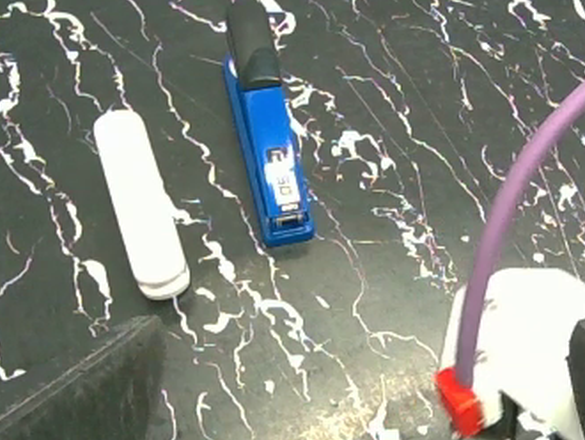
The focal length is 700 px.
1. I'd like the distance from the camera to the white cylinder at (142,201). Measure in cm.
about 40.1 cm
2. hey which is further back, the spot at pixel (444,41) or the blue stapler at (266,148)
the spot at pixel (444,41)
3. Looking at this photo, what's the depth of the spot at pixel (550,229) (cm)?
about 44.3 cm
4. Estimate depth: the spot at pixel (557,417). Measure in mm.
about 227 mm
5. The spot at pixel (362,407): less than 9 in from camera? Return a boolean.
false
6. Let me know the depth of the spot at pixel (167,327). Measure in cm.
about 41.2 cm
